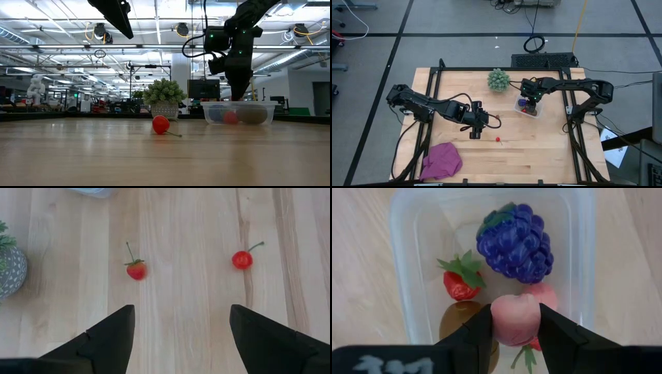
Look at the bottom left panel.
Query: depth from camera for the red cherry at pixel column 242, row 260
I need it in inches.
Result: 10.2 inches
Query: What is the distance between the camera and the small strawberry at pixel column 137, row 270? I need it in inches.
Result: 11.4 inches
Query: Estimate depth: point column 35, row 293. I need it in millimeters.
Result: 325 millimeters
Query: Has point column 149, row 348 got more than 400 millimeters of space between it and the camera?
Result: no
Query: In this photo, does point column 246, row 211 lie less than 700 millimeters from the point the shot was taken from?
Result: yes
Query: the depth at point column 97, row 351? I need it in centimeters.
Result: 6.3 centimeters
